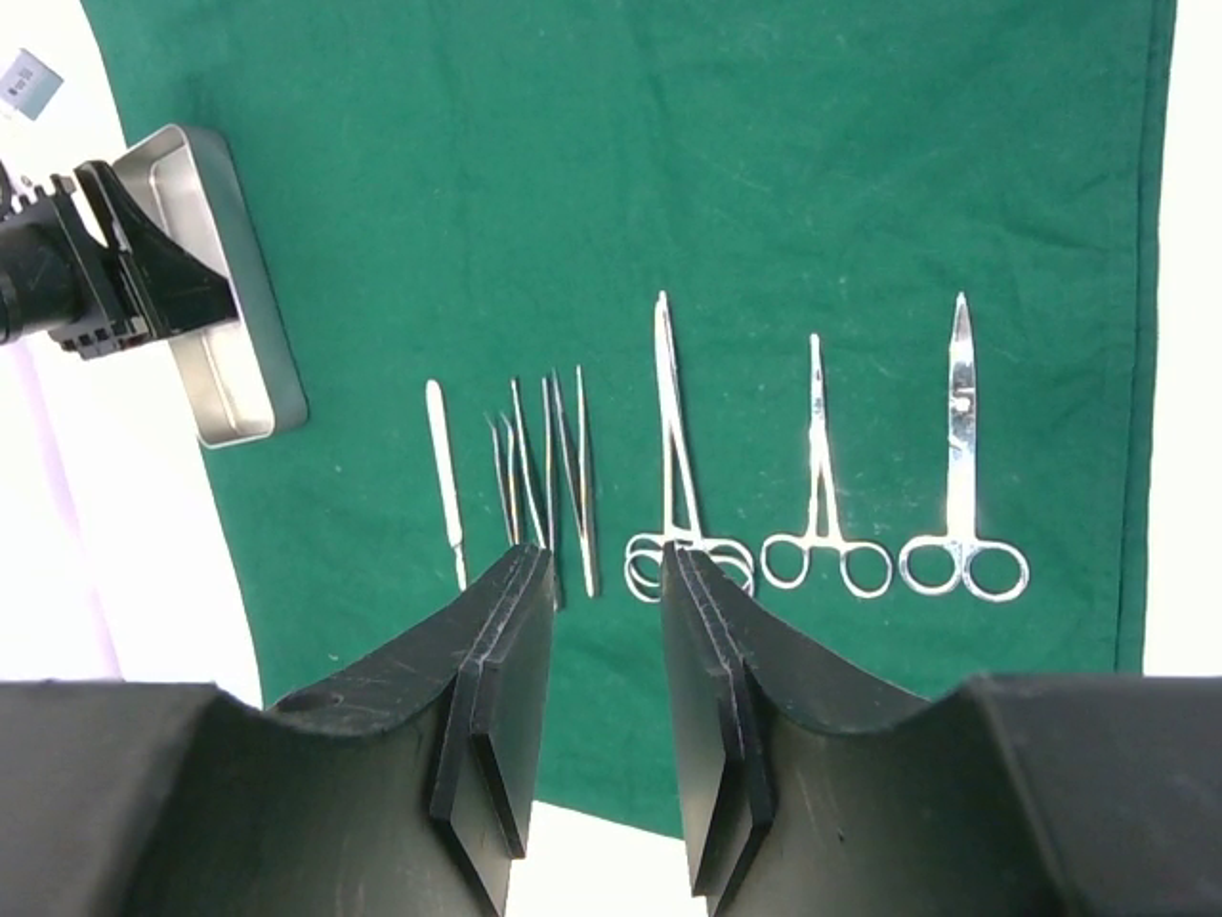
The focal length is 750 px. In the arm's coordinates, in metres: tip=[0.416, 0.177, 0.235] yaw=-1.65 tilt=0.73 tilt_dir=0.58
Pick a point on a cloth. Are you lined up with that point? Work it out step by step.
Cloth: pixel (482, 182)
Spot straight below the gripper: (840, 363)
Error right in the picture ≈ -0.194 m
Error up in the picture ≈ 0.080 m
Picture right, in the arm's axes = (cos(yaw), sin(yaw)) = (cos(-1.65), sin(-1.65)) = (-0.079, -0.997)
Picture up, in the arm's axes = (-sin(yaw), cos(yaw)) = (0.997, -0.079)
Move = error right × picture right + error up × picture up = -0.194 × (-0.079, -0.997) + 0.080 × (0.997, -0.079) = (0.095, 0.187) m
Target = tip + move = (0.416, 0.177) + (0.095, 0.187) = (0.511, 0.364) m
Distance to move = √(0.095² + 0.187²) = 0.210 m
Lined up (within 0.02 m)? 0.210 ≥ 0.02, so no
